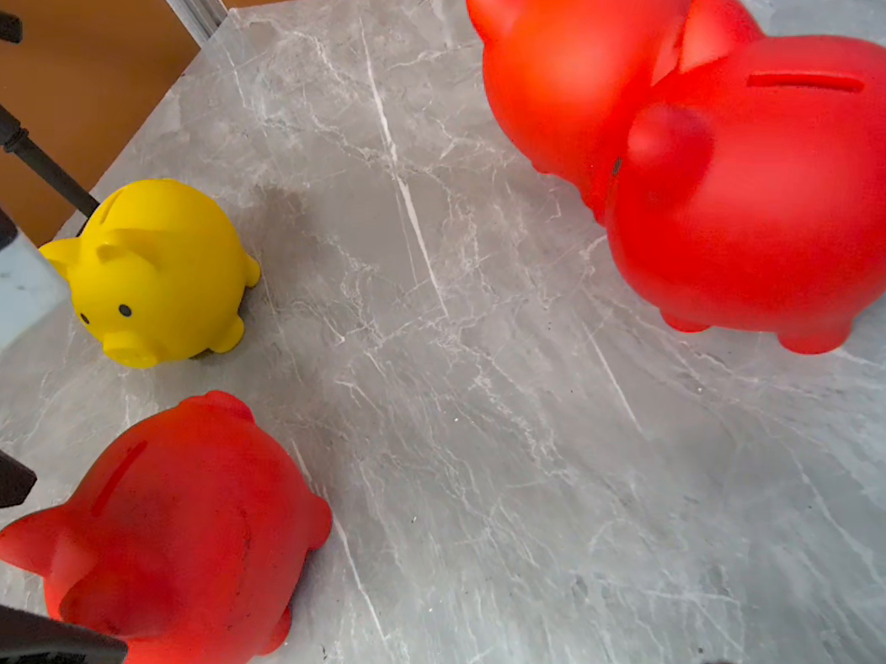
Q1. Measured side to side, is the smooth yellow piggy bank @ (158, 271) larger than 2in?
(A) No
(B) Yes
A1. B

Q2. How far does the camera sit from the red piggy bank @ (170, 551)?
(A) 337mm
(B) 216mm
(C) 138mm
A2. B

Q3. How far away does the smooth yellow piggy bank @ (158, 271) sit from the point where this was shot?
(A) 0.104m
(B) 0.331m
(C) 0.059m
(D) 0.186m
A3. B

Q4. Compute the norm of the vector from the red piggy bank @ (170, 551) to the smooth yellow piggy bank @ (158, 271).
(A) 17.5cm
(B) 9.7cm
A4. A

